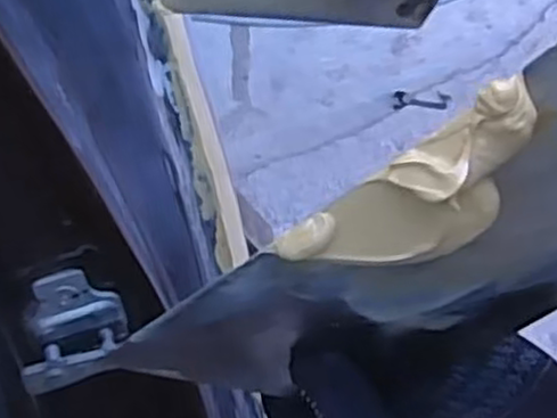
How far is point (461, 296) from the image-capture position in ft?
0.93

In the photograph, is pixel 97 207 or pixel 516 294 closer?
pixel 516 294

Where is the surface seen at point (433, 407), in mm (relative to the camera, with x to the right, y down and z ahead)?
(60, 77, 318)

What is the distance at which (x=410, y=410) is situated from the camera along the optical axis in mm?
320

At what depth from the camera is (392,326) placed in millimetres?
290

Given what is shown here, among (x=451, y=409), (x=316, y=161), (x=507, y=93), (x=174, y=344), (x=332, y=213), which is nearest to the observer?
(x=507, y=93)

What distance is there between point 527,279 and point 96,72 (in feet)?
0.69

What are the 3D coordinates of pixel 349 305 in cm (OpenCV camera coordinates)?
(2.4, 3.3, 27.6)

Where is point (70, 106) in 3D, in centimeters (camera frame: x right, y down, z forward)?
(-9.2, -4.6, 35.4)

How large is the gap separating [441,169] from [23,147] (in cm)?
18.5

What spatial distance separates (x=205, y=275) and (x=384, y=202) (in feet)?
0.73

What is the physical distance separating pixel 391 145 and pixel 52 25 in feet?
4.37

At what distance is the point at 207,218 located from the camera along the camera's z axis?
445 millimetres

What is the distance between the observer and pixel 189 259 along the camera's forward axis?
445 mm

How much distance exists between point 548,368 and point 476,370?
0.091 ft

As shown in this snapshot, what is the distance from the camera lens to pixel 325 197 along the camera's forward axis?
156.7 cm

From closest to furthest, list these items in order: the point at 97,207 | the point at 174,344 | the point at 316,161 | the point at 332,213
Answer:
the point at 332,213 < the point at 174,344 < the point at 97,207 < the point at 316,161

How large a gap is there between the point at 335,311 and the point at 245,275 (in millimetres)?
38

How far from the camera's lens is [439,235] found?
249mm

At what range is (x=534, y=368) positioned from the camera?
320 millimetres

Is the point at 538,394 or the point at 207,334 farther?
the point at 538,394

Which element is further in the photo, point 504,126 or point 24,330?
point 24,330

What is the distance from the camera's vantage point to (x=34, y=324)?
39.0cm
